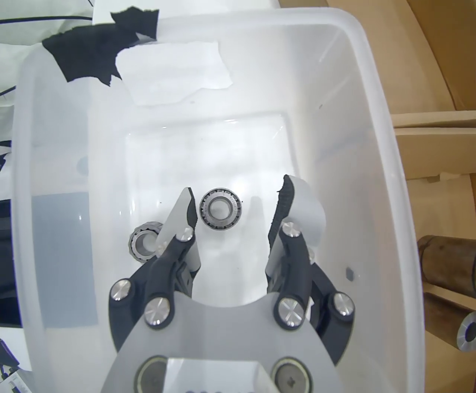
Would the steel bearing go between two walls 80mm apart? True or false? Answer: true
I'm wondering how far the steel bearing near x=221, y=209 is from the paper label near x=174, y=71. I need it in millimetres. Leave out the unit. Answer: 115
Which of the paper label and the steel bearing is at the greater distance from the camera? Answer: steel bearing
